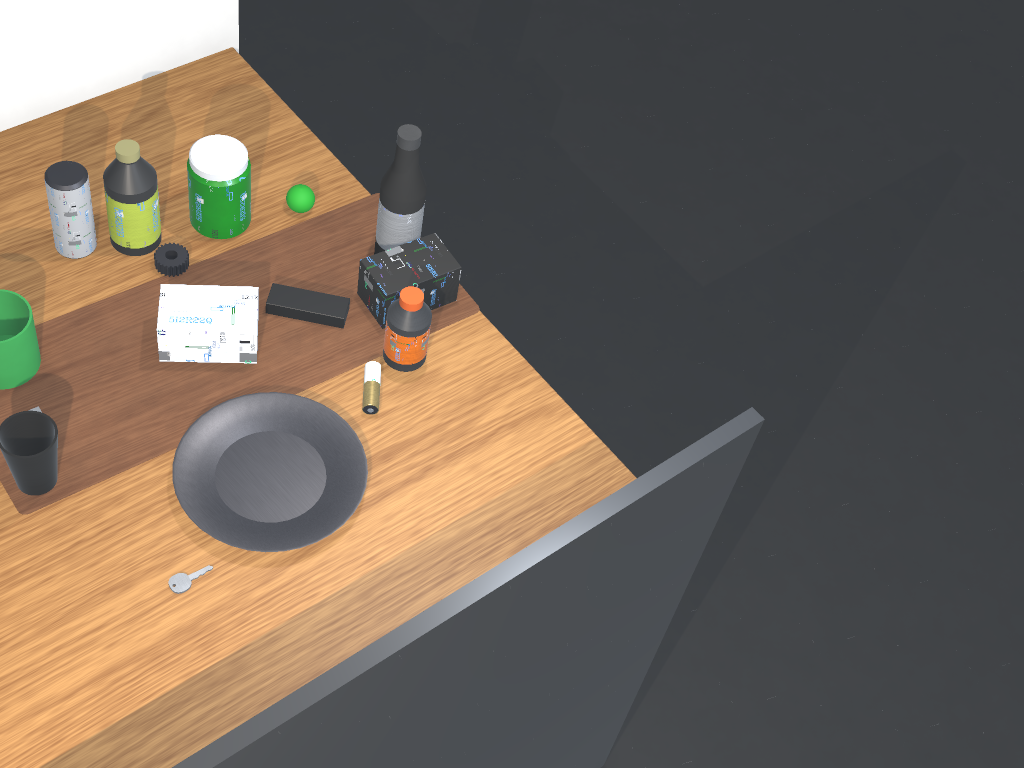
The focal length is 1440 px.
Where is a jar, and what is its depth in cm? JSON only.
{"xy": [219, 187], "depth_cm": 187.5}
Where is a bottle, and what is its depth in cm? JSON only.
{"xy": [407, 331], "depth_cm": 180.0}
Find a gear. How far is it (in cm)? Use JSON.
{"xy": [171, 259], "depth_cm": 192.5}
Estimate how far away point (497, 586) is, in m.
1.40
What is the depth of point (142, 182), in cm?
183.3
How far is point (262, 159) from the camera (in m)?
2.06
